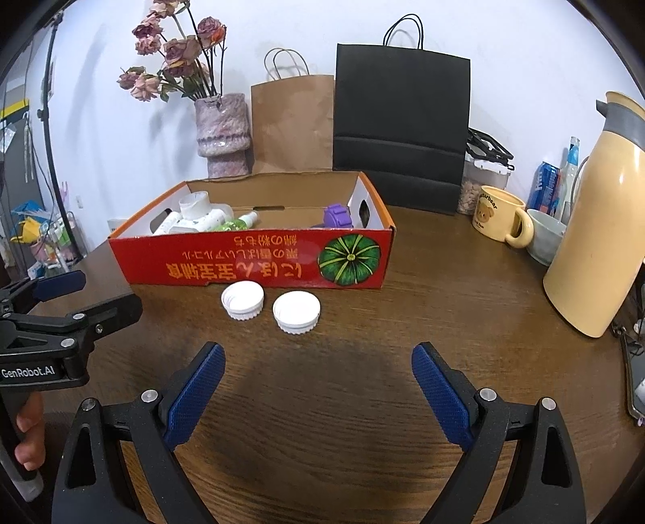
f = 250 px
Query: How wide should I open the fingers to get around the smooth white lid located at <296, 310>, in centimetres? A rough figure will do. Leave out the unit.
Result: 4
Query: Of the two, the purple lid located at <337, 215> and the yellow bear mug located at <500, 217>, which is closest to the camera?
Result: purple lid
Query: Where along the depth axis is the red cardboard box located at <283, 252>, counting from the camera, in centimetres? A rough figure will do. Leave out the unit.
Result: 22
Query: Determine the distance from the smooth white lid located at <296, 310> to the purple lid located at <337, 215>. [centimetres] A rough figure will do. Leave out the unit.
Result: 13
